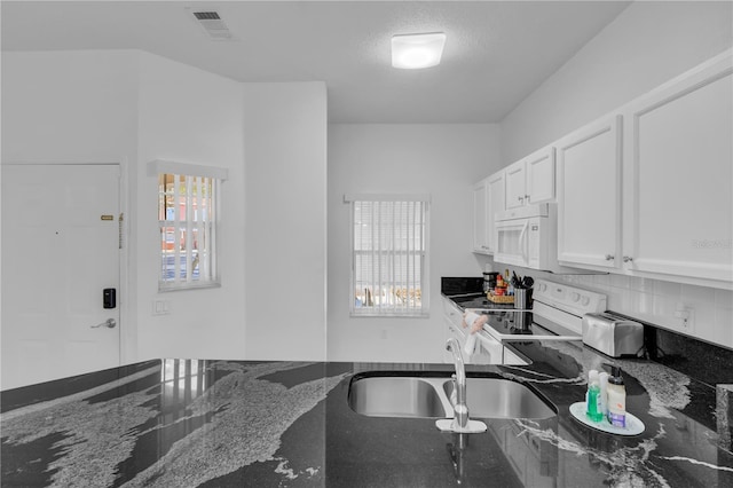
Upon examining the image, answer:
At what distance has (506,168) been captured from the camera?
2.99 metres

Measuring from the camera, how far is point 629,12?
1965 millimetres

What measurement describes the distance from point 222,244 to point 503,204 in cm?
238

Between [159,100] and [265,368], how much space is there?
7.15 ft

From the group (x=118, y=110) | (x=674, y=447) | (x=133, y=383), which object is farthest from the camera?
(x=118, y=110)

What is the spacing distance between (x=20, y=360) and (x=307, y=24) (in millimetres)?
2998

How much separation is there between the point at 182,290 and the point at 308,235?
1042 mm

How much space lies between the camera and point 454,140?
4.05 metres

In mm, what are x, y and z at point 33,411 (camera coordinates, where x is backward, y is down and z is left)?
(-1126, 531, 1054)

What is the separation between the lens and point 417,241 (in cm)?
409

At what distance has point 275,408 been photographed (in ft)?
3.81

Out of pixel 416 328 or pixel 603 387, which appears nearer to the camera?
pixel 603 387

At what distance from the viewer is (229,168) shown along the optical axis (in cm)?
293

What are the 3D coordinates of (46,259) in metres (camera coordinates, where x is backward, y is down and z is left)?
(-2.50, 0.11, 2.25)

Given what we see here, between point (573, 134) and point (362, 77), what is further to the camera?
point (362, 77)

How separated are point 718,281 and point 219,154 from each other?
3018 millimetres

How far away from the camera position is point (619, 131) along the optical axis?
1.53m

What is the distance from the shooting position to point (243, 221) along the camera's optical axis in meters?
2.98

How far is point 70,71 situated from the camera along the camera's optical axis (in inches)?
98.7

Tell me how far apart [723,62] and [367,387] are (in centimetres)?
164

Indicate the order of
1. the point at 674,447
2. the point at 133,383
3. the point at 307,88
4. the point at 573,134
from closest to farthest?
the point at 674,447, the point at 133,383, the point at 573,134, the point at 307,88

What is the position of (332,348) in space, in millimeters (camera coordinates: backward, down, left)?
(-4051, 1194, 385)

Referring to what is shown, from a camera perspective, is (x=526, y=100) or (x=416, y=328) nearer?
(x=526, y=100)
